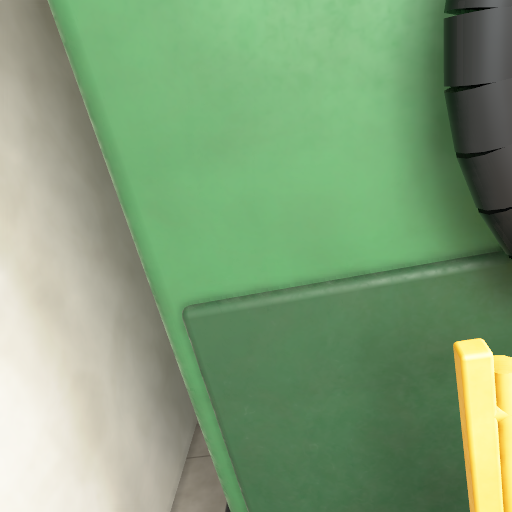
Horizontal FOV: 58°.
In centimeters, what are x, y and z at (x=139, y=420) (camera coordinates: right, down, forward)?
(-59.1, 83.5, 234.1)

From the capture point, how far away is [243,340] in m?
1.35

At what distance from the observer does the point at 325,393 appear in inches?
54.93

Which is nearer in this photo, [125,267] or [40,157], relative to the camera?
[40,157]

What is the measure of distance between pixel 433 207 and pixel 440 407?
613 mm

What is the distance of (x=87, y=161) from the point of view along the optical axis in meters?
2.31

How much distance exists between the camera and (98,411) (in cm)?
200.1

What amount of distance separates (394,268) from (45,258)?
1348 millimetres

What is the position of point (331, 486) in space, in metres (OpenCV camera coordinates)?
(0.252, 0.768, 1.537)

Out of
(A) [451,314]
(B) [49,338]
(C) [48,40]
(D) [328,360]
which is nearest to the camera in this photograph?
(A) [451,314]

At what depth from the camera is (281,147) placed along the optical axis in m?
1.17

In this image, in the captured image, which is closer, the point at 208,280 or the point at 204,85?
the point at 204,85

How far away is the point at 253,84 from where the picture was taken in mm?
1117

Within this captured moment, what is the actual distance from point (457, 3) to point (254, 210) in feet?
2.10

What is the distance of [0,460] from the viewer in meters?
1.43

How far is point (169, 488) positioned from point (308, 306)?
1791 millimetres

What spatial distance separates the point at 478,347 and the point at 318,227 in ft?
1.67

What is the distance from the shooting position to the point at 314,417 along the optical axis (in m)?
1.43

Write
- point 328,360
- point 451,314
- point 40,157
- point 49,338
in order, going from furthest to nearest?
point 40,157 > point 49,338 > point 328,360 > point 451,314

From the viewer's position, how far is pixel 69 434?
1782 millimetres

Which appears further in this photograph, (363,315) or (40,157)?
(40,157)

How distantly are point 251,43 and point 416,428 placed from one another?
119.0 cm

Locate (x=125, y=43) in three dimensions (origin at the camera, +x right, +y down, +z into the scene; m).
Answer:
(-0.314, -0.511, 1.109)
